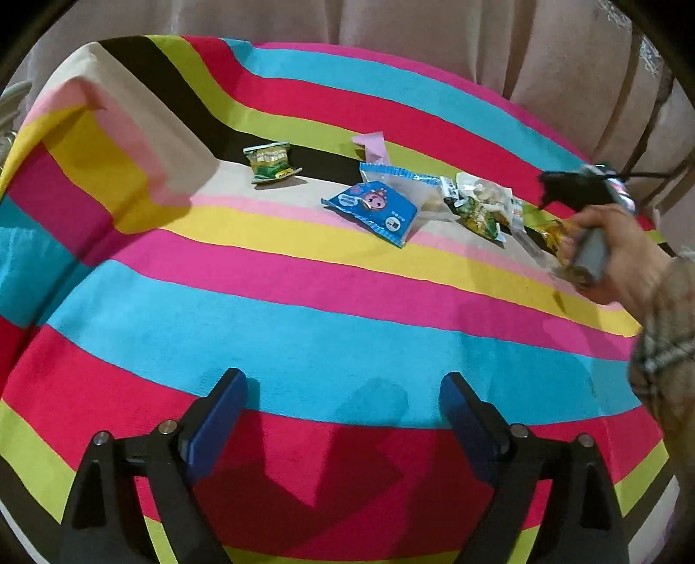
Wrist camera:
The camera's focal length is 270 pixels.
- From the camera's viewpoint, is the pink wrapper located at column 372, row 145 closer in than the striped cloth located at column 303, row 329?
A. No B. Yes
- A
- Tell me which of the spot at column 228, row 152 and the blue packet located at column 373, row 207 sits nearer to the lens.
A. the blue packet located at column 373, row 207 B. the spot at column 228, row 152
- A
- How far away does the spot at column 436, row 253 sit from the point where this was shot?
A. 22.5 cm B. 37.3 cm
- A
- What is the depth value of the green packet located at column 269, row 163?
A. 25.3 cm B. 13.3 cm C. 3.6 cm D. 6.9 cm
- A
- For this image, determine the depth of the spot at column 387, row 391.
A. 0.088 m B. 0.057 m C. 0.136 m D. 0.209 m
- C
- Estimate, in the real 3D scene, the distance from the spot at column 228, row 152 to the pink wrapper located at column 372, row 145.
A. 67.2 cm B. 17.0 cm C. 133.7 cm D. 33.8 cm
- B
